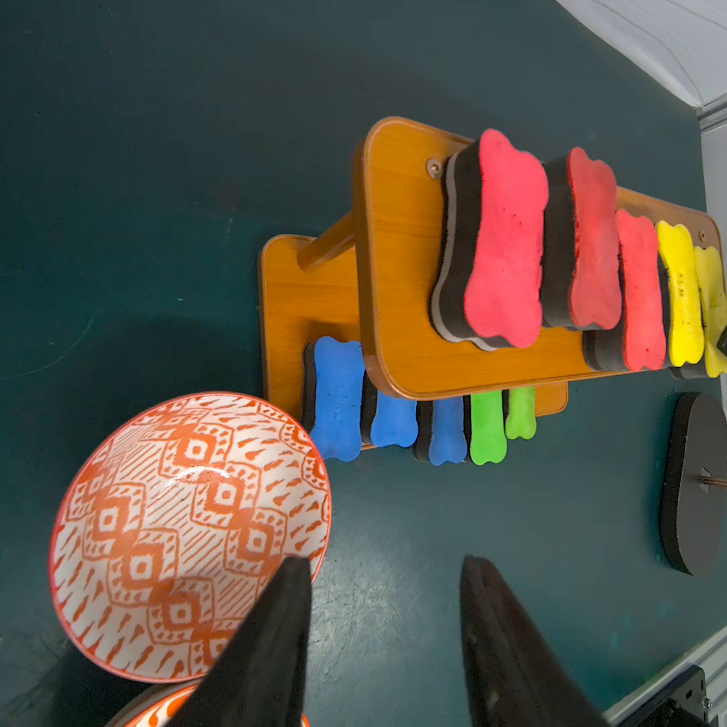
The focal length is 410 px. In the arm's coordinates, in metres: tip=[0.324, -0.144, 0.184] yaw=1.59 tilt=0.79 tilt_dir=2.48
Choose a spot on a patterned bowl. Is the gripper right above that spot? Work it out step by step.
Patterned bowl: at (197, 495)
Where the gripper would land: (236, 479)
Error right in the picture ~ -0.019 m
Error up in the picture ~ -0.007 m
Picture right, in the arm's axes = (cos(yaw), sin(yaw)) = (cos(1.59), sin(1.59)) = (-0.019, 1.000)
Picture up, in the arm's axes = (-sin(yaw), cos(yaw)) = (-1.000, -0.019)
Move = error right * picture right + error up * picture up = -0.019 * (-0.019, 1.000) + (-0.007) * (-1.000, -0.019) = (0.007, -0.019) m
Target = tip + move = (0.324, -0.144) + (0.007, -0.019) = (0.331, -0.163) m
Distance to move = sqrt(0.007**2 + (-0.019)**2) = 0.02025 m
Lined up (within 0.02 m)? 0.02025 >= 0.02, so no
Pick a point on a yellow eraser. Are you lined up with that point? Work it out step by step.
Yellow eraser: at (686, 334)
Where the gripper would land: (236, 479)
Error right in the picture ~ 0.182 m
Error up in the picture ~ 0.071 m
Picture right, in the arm's axes = (cos(yaw), sin(yaw)) = (cos(1.59), sin(1.59)) = (-0.019, 1.000)
Picture up, in the arm's axes = (-sin(yaw), cos(yaw)) = (-1.000, -0.019)
Move = error right * picture right + error up * picture up = 0.182 * (-0.019, 1.000) + 0.071 * (-1.000, -0.019) = (-0.074, 0.181) m
Target = tip + move = (0.324, -0.144) + (-0.074, 0.181) = (0.250, 0.037) m
Distance to move = sqrt((-0.074)**2 + 0.181**2) = 0.196 m
Lined up (within 0.02 m)? 0.196 >= 0.02, so no
